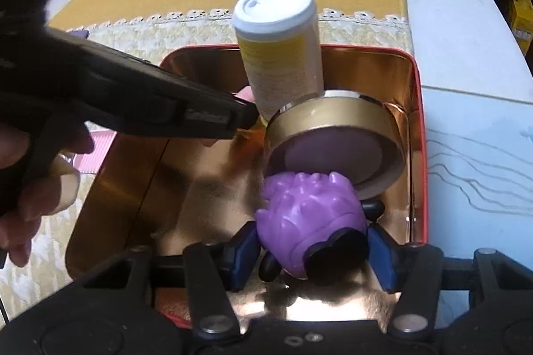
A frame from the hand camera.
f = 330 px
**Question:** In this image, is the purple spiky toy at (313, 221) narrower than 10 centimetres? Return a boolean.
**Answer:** True

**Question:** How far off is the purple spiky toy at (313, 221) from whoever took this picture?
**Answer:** 12.5 centimetres

